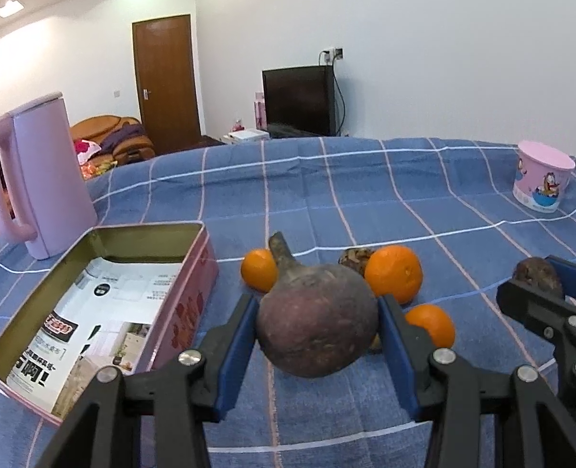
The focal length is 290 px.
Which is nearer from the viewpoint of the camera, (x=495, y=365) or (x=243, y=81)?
(x=495, y=365)

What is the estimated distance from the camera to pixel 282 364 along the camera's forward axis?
0.099 meters

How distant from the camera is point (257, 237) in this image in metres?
0.316

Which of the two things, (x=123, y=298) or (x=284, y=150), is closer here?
(x=123, y=298)

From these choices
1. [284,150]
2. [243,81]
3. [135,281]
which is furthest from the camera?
[243,81]

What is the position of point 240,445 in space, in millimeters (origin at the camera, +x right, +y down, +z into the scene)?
(-29, 115, 129)

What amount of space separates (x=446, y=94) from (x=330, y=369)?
1.313 m

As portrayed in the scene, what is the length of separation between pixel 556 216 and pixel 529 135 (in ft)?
2.511

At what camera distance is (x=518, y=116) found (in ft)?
2.537

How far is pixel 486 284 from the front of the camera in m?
0.211

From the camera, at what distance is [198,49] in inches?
137.90

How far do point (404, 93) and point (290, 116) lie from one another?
0.846m

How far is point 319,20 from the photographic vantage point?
1.480 m

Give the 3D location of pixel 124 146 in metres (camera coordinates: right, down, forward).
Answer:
(-1.812, -0.928, 2.733)

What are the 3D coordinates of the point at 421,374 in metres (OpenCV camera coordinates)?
(0.036, 0.039, 0.068)

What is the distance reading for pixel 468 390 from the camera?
57 millimetres

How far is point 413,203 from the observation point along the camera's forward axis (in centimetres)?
35.6

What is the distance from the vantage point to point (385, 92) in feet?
4.287

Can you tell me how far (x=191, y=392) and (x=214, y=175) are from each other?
1.200 ft

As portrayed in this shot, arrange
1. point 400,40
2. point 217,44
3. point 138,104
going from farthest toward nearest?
point 138,104 → point 217,44 → point 400,40

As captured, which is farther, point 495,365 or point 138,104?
point 138,104

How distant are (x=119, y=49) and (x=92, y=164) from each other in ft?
6.145

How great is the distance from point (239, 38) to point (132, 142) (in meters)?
1.579
